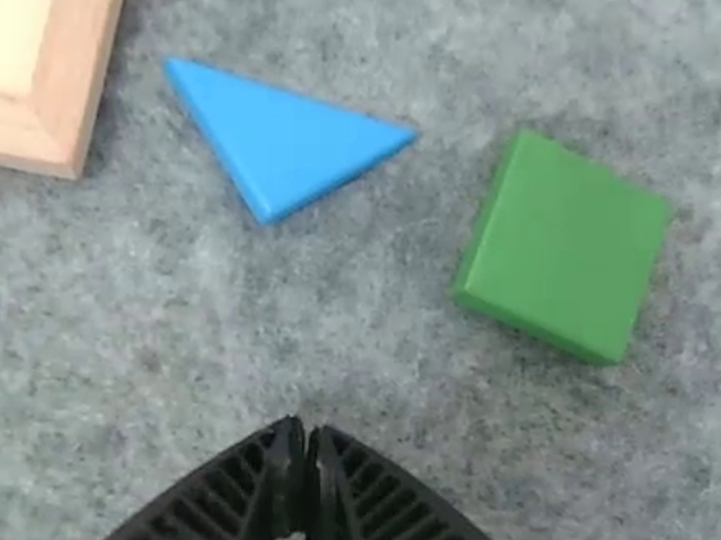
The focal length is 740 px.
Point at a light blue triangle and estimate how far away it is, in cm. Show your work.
Location: (289, 148)
Endpoints: (255, 215), (292, 92)
Apparent span = √((292 − 255)² + (215 − 92)²) = 128 px
Real span ≈ 2.4 cm
Depth = focal length × real span ÷ apparent span = 740 × 2.4 ÷ 128 = 13.9 cm
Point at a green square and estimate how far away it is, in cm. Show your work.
Location: (564, 250)
Endpoints: (482, 211), (647, 285)
Apparent span = √((647 − 482)² + (285 − 211)²) = 181 px
Real span ≈ 3.6 cm
Depth = focal length × real span ÷ apparent span = 740 × 3.6 ÷ 181 = 14.7 cm
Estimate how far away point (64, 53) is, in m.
0.131
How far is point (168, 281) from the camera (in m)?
0.138
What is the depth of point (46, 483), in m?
0.130
